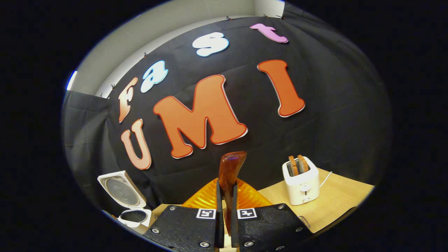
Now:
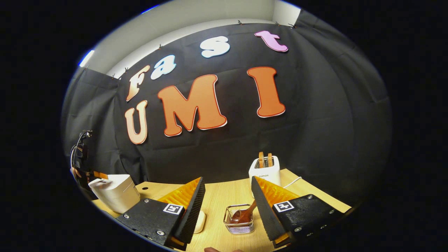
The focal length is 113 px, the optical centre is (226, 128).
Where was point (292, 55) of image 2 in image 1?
[294, 46]
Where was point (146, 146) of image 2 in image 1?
[153, 171]
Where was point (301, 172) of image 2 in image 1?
[328, 166]
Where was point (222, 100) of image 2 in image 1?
[236, 104]
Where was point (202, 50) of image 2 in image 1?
[196, 49]
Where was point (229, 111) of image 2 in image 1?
[247, 116]
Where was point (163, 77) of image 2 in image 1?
[156, 88]
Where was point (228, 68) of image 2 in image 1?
[234, 64]
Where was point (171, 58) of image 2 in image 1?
[160, 65]
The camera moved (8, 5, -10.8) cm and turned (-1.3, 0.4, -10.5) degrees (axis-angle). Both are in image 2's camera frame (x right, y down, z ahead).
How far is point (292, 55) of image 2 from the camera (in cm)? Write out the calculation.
In image 1: (294, 46)
Lens distortion: too large to triangulate
Depth ~ 54.5 cm
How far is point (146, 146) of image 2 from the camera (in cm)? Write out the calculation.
In image 1: (153, 171)
Lens distortion: too large to triangulate
Depth ~ 60.5 cm
